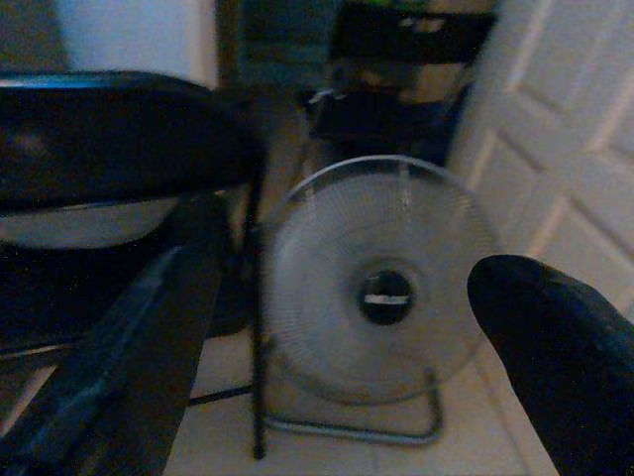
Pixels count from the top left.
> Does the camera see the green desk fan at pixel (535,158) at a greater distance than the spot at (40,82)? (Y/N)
Not in view.
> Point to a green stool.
Can't see any green stool.
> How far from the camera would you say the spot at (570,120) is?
0.679 metres.
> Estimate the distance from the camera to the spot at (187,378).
0.083 metres.
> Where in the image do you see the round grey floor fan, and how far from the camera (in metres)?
(380,283), 0.616 metres
